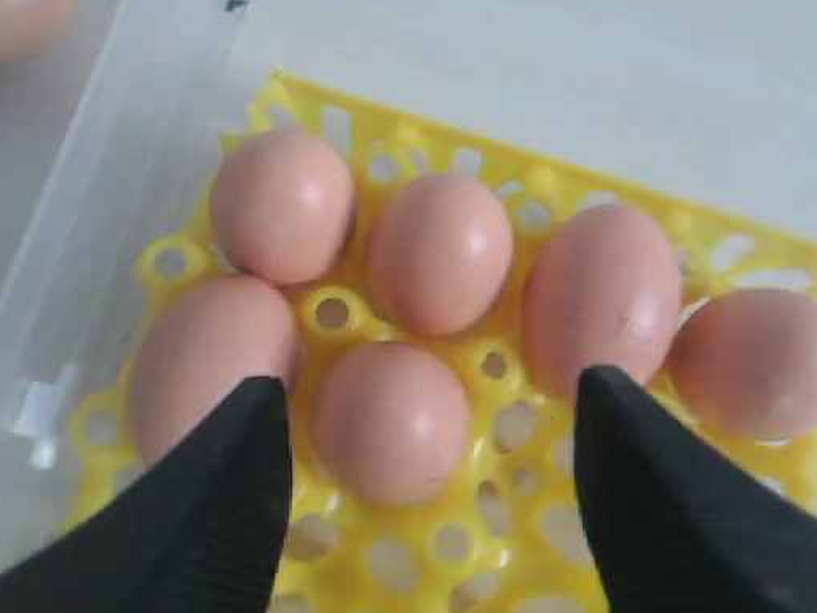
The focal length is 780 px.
Is the egg situated farther than 10 cm from the tips of the gripper's fingers, straight-line? Return a boolean.
=> False
Is the end effector's horizontal position to the right of the tray at (289, 101)? Return a boolean.
=> True
From what you can see on screen, is the tray at (289, 101) up or down from the egg?
=> Up
Would the fingertips stop short of being level with the tray at (289, 101) if the gripper moved 40 cm the way it points? Return a boolean.
=> False
